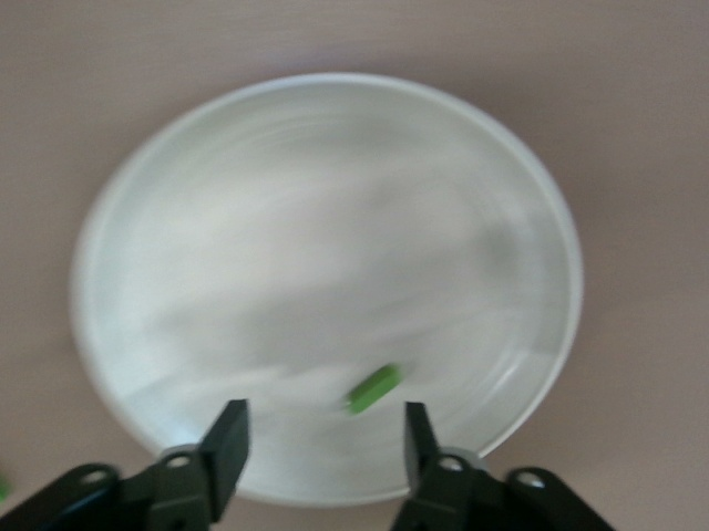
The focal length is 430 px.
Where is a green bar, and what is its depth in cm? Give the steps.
Pixel: (374, 388)
Edge pixels: (345, 409), (401, 366)
Apparent size = √((401 − 345)² + (409 − 366)²) = 71 px
True size ≈ 3.6 cm
Depth = focal length × true size / apparent size = 430 × 3.6 / 71 = 21.8 cm
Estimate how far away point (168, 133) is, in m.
0.14
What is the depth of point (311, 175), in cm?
16.7
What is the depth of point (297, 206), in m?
0.17
